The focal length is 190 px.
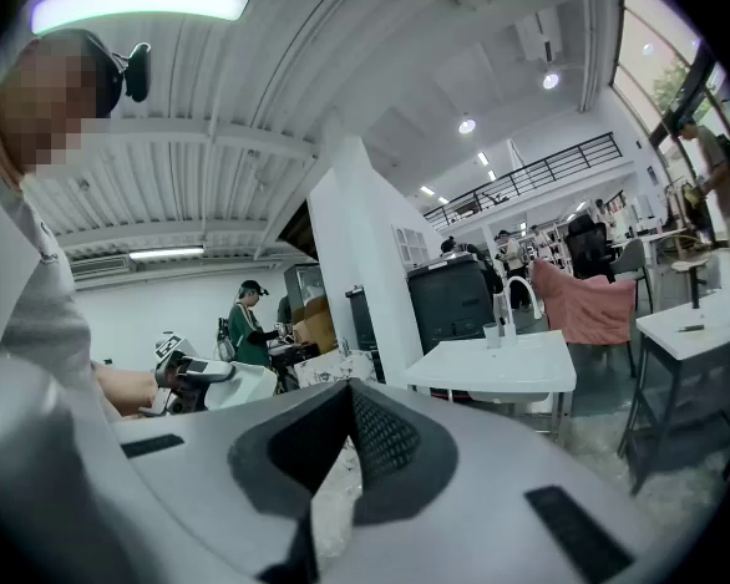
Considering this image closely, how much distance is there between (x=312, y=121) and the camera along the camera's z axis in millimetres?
1301

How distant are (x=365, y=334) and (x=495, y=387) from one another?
1374 millimetres

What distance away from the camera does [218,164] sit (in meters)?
1.370

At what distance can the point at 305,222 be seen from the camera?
288.9 centimetres

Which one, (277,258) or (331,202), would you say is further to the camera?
(277,258)

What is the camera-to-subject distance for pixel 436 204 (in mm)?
6152

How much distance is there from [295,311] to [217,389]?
84.09 inches

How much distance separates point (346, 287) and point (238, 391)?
1879mm

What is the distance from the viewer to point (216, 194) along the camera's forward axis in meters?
1.761

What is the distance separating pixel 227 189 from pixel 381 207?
1.927 metres

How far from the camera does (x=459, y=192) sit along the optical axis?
18.526ft

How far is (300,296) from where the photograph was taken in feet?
8.797

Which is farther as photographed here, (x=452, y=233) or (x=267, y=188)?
(x=452, y=233)

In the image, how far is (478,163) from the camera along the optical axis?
4794 mm

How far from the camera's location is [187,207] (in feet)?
5.595

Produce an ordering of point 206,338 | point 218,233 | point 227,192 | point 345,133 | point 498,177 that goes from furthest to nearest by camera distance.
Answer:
point 498,177
point 206,338
point 218,233
point 227,192
point 345,133

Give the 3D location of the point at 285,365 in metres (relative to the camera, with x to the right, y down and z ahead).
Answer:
(-0.803, 0.762, 1.775)

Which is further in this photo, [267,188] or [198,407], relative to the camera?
[267,188]

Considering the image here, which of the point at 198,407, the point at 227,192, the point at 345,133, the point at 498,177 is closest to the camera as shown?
the point at 198,407

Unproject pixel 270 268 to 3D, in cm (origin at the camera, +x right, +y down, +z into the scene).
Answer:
(-215.3, -53.7, 399.7)

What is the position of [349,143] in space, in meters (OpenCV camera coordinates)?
(-0.112, -1.203, 1.282)

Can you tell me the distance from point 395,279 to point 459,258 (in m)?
0.440

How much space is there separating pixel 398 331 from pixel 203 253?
3.955 meters
